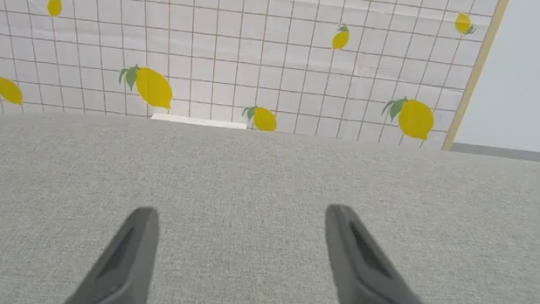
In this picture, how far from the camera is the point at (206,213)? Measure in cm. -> Looking through the camera, the point at (206,213) is about 30.1 centimetres away.
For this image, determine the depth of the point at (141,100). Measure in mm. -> Looking through the camera, the point at (141,100) is about 949 millimetres away.
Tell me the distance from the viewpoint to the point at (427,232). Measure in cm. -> From where the picture was taken, the point at (427,232) is about 31.6 centimetres away.
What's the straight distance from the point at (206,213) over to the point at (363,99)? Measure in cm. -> Measured point to point, the point at (206,213) and the point at (363,99) are 72.2 centimetres apart.
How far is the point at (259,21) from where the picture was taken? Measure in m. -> The point at (259,21) appears at a camera distance of 0.880 metres.
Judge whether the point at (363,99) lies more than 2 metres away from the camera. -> No
